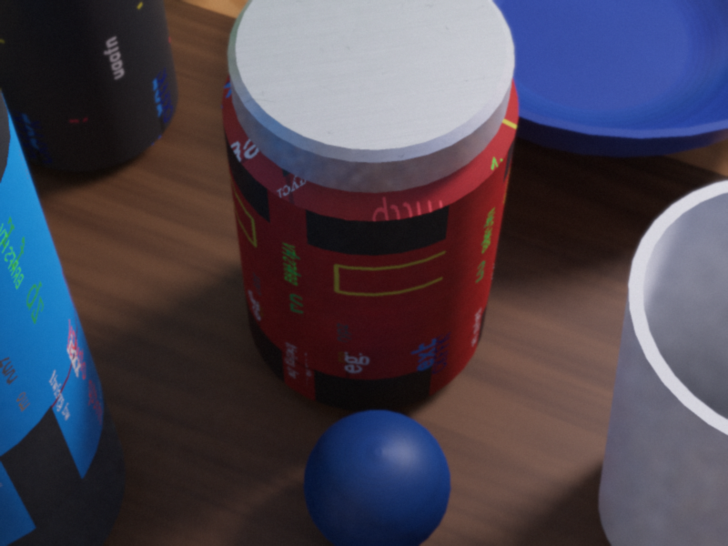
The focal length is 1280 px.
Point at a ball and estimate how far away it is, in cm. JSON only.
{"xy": [377, 481], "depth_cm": 32.8}
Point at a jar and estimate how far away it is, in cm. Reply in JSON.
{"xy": [369, 188], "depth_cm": 29.1}
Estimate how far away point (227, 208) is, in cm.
42.3
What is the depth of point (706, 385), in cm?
35.5
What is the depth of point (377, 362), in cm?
35.1
